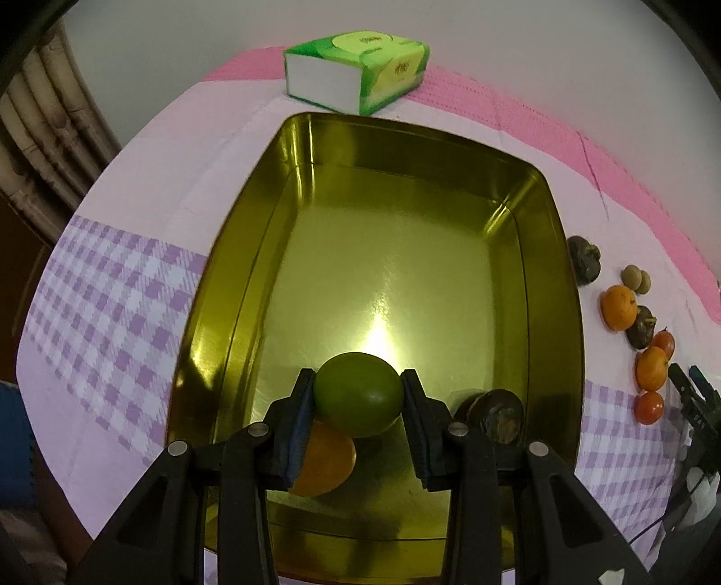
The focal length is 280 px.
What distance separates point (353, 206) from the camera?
175mm

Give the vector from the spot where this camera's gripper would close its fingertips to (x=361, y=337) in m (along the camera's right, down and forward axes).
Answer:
(0.002, -0.018, 0.017)

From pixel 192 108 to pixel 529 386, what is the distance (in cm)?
42.6

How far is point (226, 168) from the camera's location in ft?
0.608

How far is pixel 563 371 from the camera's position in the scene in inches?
4.44

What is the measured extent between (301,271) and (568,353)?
0.154 metres

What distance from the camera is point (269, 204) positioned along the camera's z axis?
0.152 meters

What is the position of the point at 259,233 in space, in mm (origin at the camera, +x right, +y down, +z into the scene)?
(-57, -42, 148)

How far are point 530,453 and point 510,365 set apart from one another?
0.097 metres

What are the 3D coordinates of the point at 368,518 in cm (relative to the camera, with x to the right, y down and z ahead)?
(0.5, 11.1, 11.5)

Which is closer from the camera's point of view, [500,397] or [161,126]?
[500,397]

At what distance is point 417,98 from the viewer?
243mm

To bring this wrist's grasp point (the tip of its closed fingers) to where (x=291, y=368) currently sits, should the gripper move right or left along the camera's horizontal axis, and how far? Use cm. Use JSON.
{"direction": "left", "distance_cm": 3.5}

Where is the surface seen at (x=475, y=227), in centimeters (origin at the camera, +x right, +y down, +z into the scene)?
(8.1, -5.5, 17.7)

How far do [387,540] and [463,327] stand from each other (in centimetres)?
13.0

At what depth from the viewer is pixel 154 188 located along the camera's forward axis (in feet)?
0.583

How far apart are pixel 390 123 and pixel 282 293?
0.124 meters

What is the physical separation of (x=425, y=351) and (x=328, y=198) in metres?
0.116

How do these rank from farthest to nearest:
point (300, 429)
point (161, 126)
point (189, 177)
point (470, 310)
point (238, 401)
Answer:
point (161, 126), point (189, 177), point (470, 310), point (238, 401), point (300, 429)

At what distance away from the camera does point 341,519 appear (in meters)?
0.114

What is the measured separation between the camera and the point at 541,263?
5.75 inches

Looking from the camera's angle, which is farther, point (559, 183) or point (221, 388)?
point (559, 183)

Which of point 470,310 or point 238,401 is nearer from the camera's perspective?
point 238,401

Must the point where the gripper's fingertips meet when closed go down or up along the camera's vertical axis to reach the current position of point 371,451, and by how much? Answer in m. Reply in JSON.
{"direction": "down", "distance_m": 0.039}

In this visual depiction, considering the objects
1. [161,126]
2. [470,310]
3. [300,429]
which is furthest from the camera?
[161,126]

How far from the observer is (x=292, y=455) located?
7.0cm

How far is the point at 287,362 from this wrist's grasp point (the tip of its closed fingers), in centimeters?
3.9
